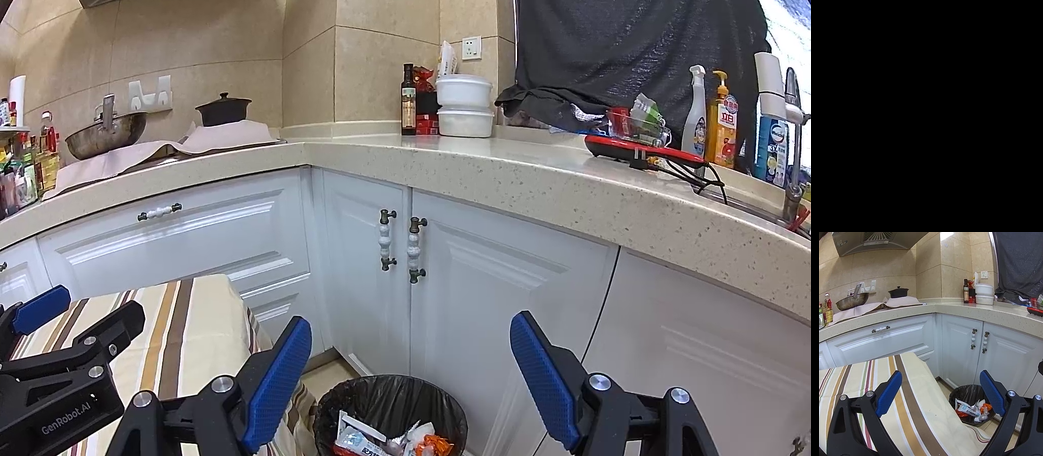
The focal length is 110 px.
> Could you work out the distance between the round trash bin @ x=955, y=393 and the striped cloth @ x=855, y=387?
50.6 centimeters
> Is it the striped cloth @ x=855, y=387 or the round trash bin @ x=955, y=393 that's closer to the camera?
the striped cloth
> What distance is there between the spot at pixel x=889, y=286 and the spot at pixel x=894, y=382?
121.1 centimeters
> The spot at pixel x=929, y=325 or the spot at pixel x=997, y=391, which one's closer?
the spot at pixel x=997, y=391
> the depth at the spot at pixel x=889, y=286?
99.9 centimeters
> How do the spot at pixel x=894, y=382 and the spot at pixel x=902, y=400 compare, which is closer to the camera?
the spot at pixel x=894, y=382
> What distance separates the spot at pixel x=947, y=266 from the spot at pixel x=929, y=325?
57.8 centimeters
